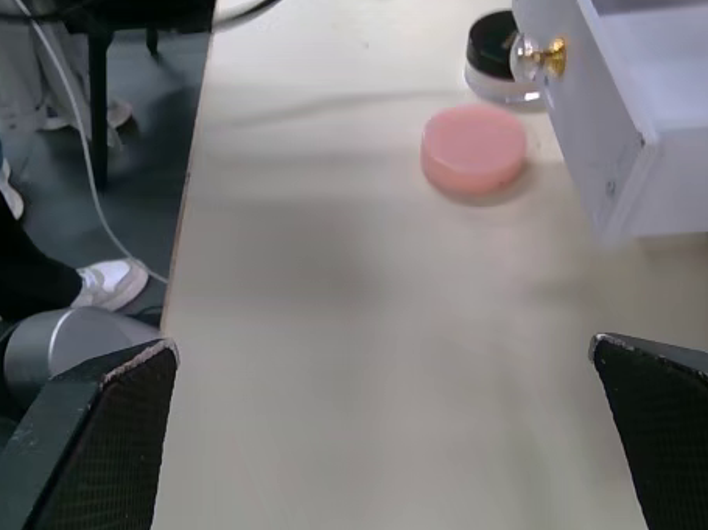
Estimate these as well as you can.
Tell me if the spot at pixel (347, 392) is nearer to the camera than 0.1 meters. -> No.
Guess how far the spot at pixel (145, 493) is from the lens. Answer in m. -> 0.081 meters.
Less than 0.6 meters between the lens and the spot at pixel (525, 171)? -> Yes.
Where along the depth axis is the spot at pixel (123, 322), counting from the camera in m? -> 0.445 meters.
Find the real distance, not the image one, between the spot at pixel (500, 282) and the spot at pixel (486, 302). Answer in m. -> 0.013 meters.
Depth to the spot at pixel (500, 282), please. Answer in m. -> 0.278 meters.
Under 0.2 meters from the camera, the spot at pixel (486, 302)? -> No.
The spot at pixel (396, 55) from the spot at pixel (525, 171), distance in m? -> 0.122 meters.
